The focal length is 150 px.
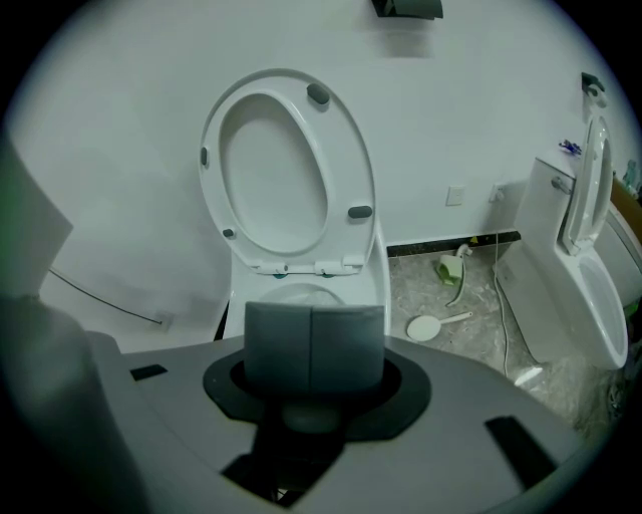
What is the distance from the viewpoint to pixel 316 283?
372mm

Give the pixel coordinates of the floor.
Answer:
(483, 345)

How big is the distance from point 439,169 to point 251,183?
65.8 cm

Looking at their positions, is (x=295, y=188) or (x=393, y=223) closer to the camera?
(x=295, y=188)

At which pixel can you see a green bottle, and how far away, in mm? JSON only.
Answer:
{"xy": [448, 266], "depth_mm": 612}

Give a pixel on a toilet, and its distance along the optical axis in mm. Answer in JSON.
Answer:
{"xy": [373, 285], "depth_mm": 311}

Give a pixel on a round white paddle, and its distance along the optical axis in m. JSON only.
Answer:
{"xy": [425, 327], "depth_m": 0.528}

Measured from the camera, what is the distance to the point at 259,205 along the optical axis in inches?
12.57

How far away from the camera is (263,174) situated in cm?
27.9

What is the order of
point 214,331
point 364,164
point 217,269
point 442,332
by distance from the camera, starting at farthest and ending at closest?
point 217,269 → point 214,331 → point 442,332 → point 364,164

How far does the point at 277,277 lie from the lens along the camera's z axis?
0.416 meters

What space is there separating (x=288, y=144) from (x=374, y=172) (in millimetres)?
163

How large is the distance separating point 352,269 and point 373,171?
199 millimetres

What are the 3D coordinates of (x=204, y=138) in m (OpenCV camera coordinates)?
(-0.249, -0.249, 0.226)

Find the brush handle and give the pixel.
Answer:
(458, 317)

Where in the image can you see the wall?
(111, 142)

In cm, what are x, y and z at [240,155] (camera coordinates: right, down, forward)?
(-16.7, -20.7, 25.9)

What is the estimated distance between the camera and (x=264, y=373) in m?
0.062

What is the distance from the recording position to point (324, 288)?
363 millimetres

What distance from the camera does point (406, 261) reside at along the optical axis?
80.8cm

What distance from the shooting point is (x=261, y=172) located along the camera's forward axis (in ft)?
0.908

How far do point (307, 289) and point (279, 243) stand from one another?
0.486 ft

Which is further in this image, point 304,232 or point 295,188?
point 304,232
